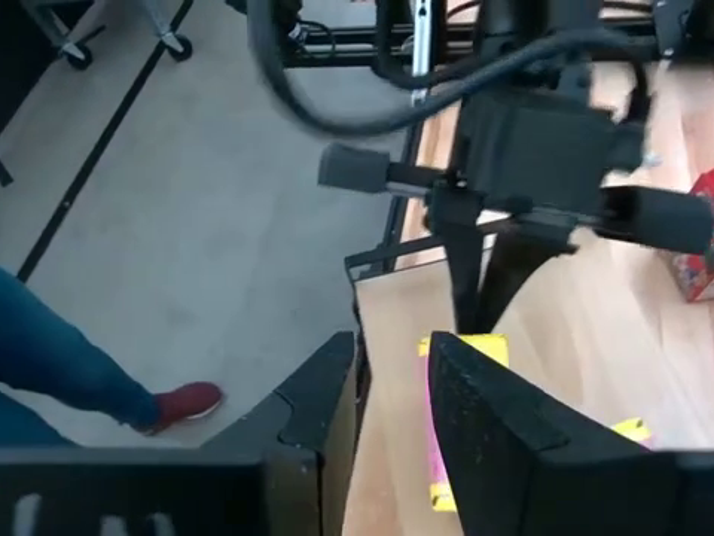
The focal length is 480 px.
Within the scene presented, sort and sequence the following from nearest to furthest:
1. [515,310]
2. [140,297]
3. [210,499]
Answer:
[210,499] < [515,310] < [140,297]

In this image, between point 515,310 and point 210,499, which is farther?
point 515,310

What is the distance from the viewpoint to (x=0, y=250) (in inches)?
78.15

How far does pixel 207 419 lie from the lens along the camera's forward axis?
1.442 metres

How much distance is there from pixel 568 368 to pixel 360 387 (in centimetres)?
22.5

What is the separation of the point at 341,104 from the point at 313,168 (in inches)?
15.80

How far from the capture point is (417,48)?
2.228ft

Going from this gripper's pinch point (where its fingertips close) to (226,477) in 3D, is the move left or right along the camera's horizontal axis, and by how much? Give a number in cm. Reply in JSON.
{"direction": "left", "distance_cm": 1.8}

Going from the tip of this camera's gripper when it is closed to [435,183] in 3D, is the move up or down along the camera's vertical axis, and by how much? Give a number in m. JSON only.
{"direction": "up", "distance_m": 0.058}

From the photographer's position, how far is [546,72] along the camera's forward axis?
7.68 inches

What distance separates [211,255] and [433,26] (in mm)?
1295

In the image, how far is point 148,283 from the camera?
68.86 inches

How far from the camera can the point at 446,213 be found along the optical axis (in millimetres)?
220

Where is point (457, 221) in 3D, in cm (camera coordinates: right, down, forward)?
(4.6, -2.1, 22.1)

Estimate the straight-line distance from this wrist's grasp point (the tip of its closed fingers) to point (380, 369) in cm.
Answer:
24.6

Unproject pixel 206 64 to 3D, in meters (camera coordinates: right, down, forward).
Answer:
(-0.767, -1.031, 2.425)

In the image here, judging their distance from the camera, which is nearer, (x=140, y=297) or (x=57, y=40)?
(x=140, y=297)

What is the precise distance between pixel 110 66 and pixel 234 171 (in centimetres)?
126.0

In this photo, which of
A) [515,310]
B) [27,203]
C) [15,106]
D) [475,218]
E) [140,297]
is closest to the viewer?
[475,218]

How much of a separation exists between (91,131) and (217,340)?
4.704 ft

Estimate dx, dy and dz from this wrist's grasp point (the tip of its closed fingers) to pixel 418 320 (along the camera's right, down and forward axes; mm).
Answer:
(38, 21, 255)

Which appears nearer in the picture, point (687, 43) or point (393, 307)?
point (393, 307)

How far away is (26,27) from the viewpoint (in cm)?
251.7

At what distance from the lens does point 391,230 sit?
1.960 feet

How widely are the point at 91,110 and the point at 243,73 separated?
2.653 ft

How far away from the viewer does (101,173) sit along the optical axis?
2.133 metres

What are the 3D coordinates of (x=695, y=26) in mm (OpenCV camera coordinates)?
(443, -317, 635)
